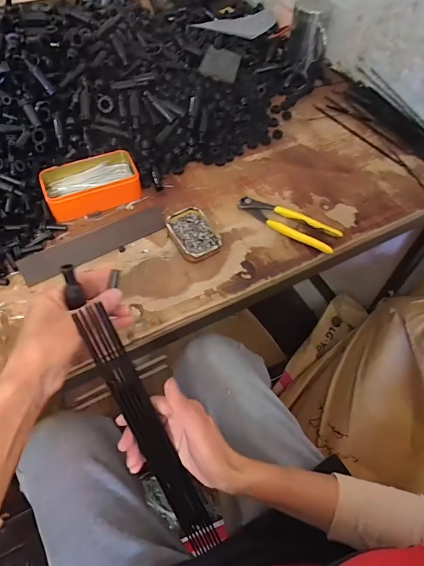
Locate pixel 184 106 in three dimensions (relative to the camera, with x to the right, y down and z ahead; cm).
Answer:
(-4.9, -30.9, 67.6)

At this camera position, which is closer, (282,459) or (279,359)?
(282,459)

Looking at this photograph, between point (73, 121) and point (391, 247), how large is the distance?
725mm

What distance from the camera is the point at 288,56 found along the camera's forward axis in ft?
2.720

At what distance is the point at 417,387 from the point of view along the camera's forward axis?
75.9cm

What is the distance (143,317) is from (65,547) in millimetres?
281

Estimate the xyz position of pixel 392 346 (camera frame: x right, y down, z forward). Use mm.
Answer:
(369, 129, 787)

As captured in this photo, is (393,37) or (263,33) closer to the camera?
(393,37)

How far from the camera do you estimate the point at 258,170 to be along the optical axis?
2.160ft

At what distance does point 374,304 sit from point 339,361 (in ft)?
0.565

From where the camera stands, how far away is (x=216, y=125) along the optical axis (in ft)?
2.270

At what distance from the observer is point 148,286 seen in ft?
1.789

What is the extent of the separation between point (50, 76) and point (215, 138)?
286 mm

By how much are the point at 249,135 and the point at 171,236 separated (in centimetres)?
27.0

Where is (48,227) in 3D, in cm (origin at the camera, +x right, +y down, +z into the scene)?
(-24.7, -8.3, 58.4)

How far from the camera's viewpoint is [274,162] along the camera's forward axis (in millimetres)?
682

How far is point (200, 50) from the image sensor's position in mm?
804

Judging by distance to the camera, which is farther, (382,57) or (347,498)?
(382,57)

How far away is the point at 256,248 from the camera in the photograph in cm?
58.1

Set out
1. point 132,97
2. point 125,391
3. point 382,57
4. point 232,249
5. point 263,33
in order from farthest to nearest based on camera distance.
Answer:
1. point 263,33
2. point 382,57
3. point 132,97
4. point 232,249
5. point 125,391

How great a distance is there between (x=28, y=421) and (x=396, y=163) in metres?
0.657

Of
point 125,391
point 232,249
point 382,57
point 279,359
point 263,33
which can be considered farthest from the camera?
point 279,359

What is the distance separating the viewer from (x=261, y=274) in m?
0.552
